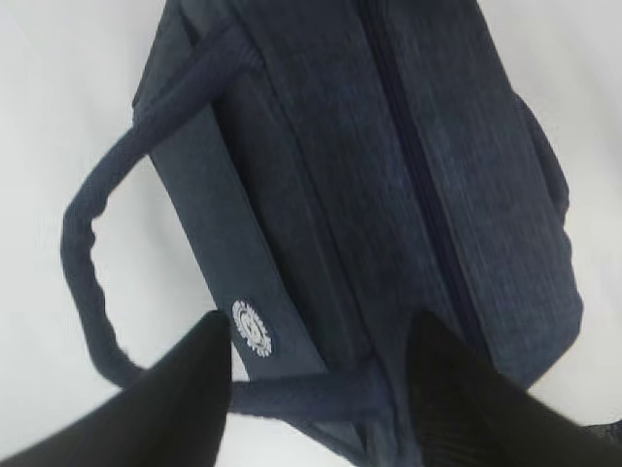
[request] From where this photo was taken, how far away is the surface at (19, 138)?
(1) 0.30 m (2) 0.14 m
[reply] (1)
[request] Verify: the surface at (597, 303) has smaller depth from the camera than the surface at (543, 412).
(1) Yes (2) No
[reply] (2)
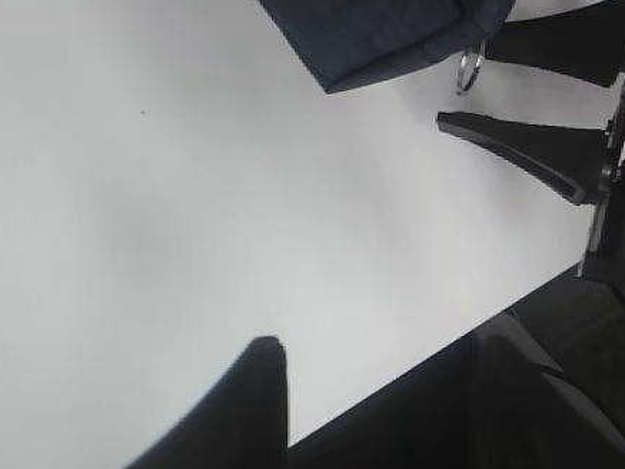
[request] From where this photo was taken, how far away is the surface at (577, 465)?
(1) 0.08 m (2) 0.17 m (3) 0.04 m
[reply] (1)
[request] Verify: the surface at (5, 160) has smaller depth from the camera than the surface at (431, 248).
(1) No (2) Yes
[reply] (2)
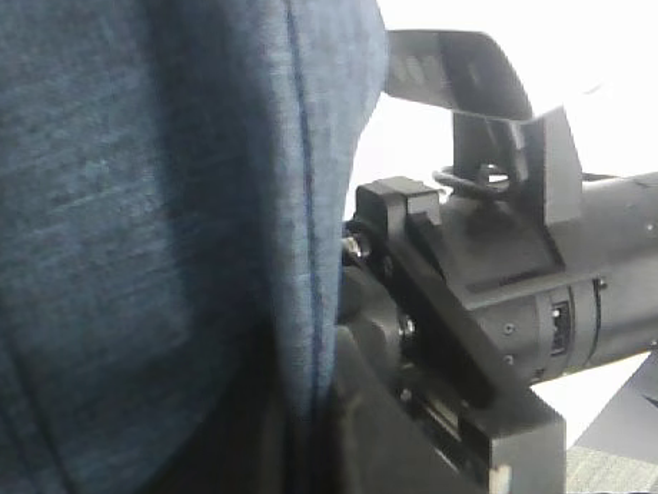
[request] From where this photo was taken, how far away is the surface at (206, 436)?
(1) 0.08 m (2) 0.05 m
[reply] (1)
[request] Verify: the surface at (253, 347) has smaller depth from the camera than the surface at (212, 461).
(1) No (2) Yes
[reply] (1)
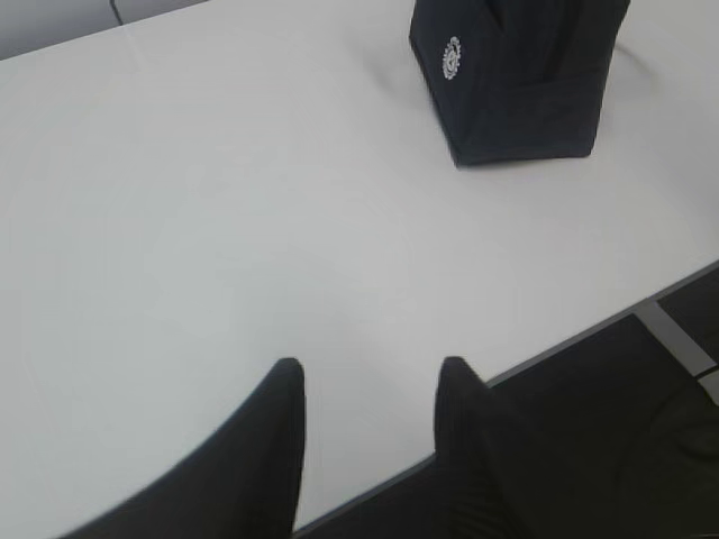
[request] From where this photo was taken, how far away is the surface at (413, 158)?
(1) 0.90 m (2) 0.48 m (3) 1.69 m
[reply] (2)
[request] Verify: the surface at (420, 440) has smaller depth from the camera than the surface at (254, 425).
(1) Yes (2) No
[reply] (2)
